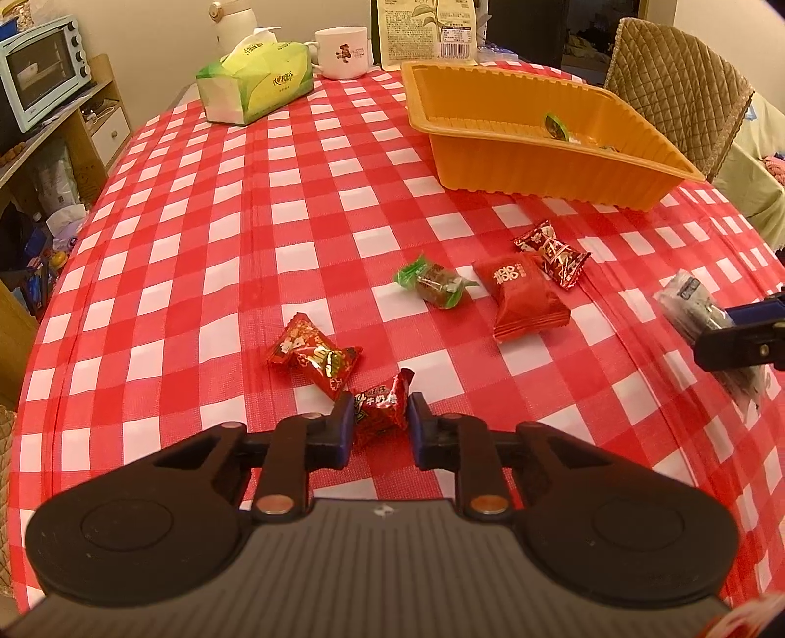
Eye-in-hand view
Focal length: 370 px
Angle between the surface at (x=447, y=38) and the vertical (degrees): 19
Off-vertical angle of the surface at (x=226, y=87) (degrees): 2
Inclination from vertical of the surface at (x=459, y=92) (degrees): 16
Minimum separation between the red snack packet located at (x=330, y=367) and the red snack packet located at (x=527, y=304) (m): 0.071
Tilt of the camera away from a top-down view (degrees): 36
